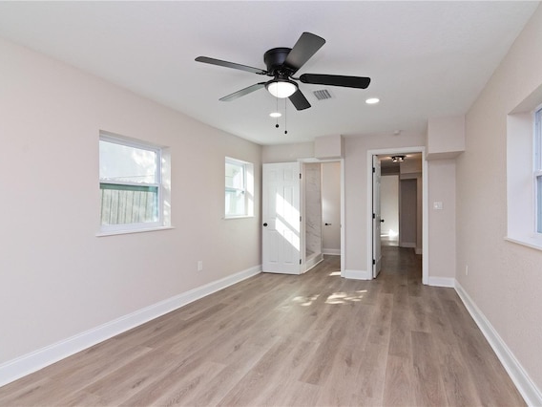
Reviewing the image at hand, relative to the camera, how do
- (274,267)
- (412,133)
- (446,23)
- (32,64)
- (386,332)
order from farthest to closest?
(274,267)
(412,133)
(386,332)
(32,64)
(446,23)

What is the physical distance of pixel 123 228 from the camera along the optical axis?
3.30 meters

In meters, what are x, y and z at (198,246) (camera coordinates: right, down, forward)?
(-1.00, 0.61, 4.31)

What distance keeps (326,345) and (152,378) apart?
1456 millimetres

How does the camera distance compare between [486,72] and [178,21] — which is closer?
[178,21]

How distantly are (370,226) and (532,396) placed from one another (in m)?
3.47

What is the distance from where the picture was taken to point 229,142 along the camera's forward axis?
507 cm

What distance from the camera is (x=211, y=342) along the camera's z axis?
112 inches

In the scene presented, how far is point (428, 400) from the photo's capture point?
1942 millimetres

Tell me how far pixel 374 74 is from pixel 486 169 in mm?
1448

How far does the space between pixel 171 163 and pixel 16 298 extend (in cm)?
202

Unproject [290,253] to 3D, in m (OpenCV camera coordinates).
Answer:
(0.37, 0.94, 5.74)

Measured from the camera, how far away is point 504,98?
2447mm

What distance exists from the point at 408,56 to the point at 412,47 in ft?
0.51

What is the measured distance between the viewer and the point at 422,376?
2218mm

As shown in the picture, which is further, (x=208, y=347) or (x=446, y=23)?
(x=208, y=347)

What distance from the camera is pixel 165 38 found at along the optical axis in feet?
7.37

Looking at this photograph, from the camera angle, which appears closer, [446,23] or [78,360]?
[446,23]

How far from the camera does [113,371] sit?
2385 millimetres

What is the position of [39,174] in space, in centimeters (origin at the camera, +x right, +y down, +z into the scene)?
(-183, -23, 248)

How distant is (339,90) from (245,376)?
2776 mm

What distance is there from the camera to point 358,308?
3760 millimetres

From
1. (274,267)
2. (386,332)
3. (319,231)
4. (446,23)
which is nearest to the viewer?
(446,23)
